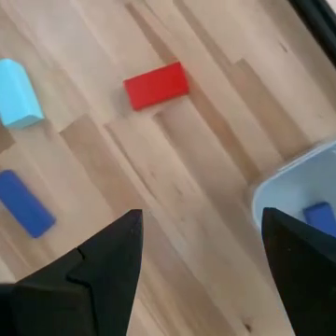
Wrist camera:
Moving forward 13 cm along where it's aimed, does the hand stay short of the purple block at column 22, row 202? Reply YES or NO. YES
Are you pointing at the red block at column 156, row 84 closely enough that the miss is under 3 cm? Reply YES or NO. NO
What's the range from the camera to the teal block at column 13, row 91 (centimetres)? 29.4 cm
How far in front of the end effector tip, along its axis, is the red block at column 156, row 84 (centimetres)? 22.0 cm
